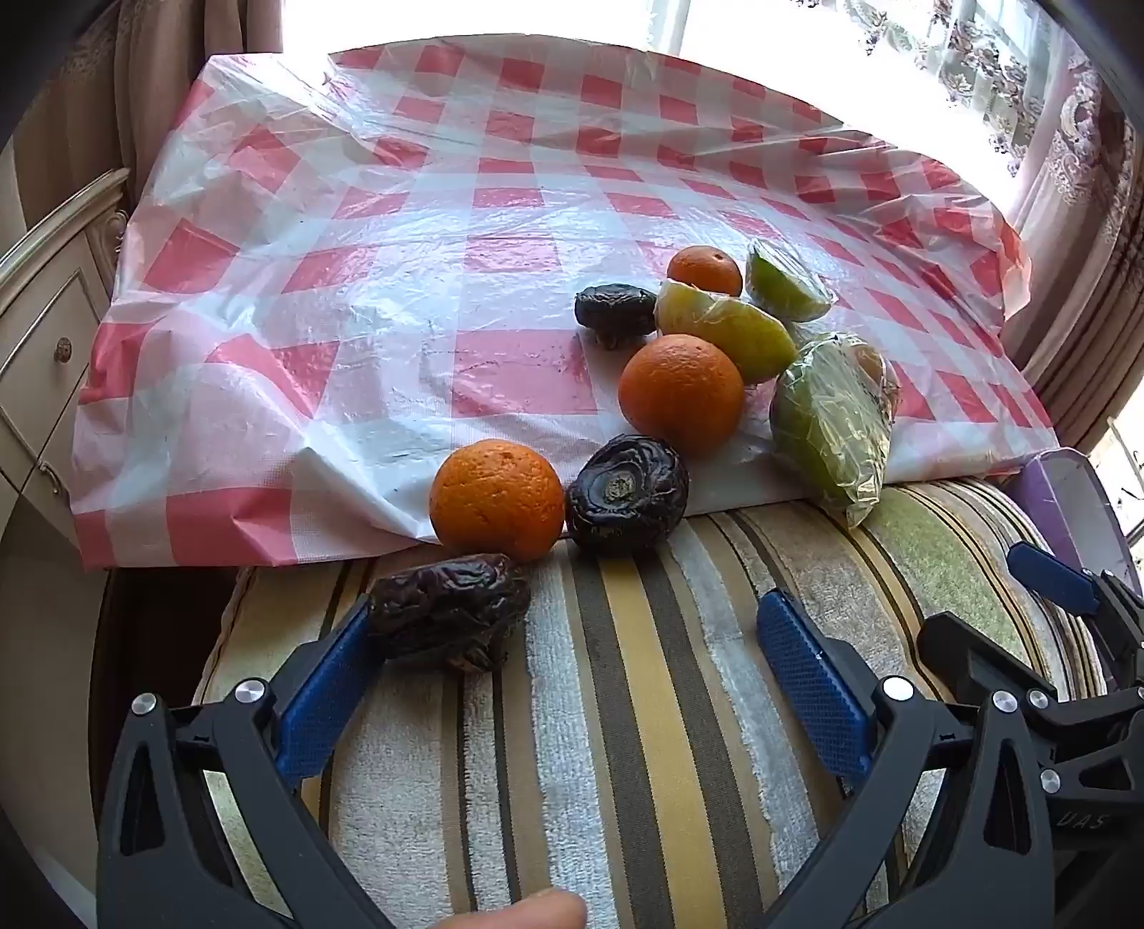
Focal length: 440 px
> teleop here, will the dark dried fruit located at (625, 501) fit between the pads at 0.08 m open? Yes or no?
yes
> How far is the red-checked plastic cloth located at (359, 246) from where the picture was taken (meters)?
roughly 0.237 m
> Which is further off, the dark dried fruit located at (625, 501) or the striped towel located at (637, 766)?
the dark dried fruit
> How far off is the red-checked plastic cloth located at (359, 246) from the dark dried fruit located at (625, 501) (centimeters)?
roughly 24.8 cm
